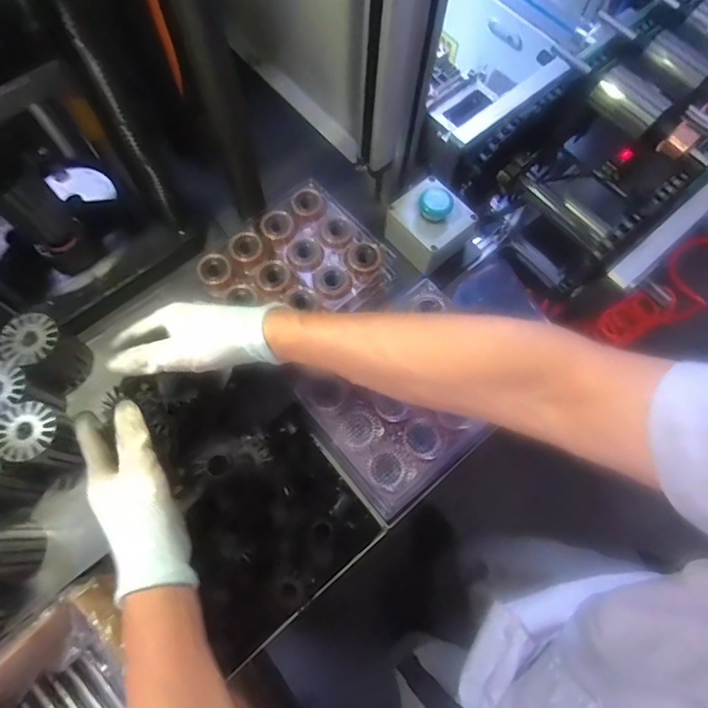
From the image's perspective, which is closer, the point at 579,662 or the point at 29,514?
the point at 579,662

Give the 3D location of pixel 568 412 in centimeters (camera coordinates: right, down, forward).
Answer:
(12.6, 3.4, 29.3)

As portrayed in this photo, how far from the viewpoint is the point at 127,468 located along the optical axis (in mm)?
396

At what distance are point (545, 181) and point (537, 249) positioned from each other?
0.525m

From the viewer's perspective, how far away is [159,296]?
0.601m

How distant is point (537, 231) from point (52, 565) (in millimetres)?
1288

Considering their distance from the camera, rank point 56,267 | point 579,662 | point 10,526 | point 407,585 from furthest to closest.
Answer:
1. point 407,585
2. point 56,267
3. point 10,526
4. point 579,662

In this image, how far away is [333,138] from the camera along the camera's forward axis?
678 mm

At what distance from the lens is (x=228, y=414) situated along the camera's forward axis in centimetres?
53.6

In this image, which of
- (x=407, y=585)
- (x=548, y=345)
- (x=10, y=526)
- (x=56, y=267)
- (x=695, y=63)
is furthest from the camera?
(x=407, y=585)

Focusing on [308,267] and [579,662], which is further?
[308,267]

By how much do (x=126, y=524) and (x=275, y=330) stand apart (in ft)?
0.603

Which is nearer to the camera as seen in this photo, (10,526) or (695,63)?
(10,526)

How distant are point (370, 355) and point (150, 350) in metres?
0.191

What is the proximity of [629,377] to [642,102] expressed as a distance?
1.492ft

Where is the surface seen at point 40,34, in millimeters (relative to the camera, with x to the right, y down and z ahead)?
(-235, -240, 355)

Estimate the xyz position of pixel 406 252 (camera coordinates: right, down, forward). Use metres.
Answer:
(0.063, -0.123, 0.587)

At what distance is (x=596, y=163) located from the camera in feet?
2.706

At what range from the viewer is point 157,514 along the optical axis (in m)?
0.377

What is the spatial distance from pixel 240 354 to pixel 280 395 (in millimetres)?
146

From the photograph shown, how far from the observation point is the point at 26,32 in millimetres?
350

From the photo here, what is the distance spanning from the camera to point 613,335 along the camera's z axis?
3.755 ft

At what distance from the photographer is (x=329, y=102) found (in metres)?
0.629
